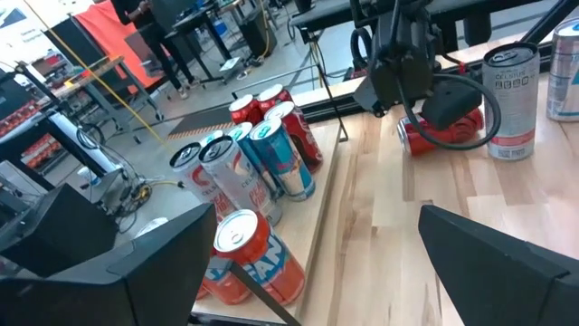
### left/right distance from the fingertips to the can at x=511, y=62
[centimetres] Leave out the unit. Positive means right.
24.9

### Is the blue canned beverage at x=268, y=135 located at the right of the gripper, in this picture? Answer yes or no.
no

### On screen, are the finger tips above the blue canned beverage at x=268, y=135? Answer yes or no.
no

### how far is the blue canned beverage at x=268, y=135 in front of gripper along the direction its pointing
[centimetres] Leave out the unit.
30.5

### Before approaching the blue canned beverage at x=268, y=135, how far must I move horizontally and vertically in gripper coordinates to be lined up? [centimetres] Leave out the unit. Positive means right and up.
[-4.5, -4.5]

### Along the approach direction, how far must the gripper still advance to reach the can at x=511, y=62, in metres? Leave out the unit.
0.269

